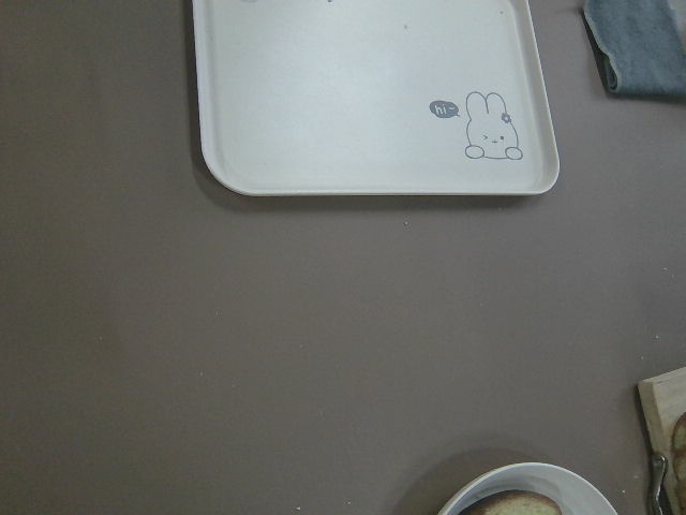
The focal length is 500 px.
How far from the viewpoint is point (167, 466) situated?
303 millimetres

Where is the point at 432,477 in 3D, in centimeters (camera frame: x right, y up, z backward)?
(6.4, -15.6, -35.9)

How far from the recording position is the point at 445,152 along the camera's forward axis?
0.417 metres

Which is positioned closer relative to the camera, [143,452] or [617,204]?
[143,452]

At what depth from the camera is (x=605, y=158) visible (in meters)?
0.481

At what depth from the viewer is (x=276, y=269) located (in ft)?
1.149

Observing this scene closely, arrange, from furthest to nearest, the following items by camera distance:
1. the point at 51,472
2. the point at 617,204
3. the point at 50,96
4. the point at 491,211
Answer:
the point at 617,204 → the point at 491,211 → the point at 50,96 → the point at 51,472

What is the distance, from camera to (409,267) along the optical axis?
1.268 ft

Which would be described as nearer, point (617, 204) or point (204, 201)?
point (204, 201)

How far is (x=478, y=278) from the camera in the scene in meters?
0.405

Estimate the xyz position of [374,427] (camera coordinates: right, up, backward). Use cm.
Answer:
(2.2, -11.8, -35.2)

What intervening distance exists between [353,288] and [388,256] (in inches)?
1.52

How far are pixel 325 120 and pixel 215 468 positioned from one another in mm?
258

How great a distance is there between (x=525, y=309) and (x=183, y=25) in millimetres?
346

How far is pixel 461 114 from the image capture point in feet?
1.414

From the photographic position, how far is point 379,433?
1.155 ft

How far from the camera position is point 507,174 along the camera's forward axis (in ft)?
1.425

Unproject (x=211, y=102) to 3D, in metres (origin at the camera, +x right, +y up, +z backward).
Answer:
(-0.094, 0.113, -0.357)

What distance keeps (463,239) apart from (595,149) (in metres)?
0.185

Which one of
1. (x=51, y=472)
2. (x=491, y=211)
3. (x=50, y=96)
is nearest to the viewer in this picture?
(x=51, y=472)

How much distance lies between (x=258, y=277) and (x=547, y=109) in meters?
0.307

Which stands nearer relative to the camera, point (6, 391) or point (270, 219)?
point (6, 391)

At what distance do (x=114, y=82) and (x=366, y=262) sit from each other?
0.215 m
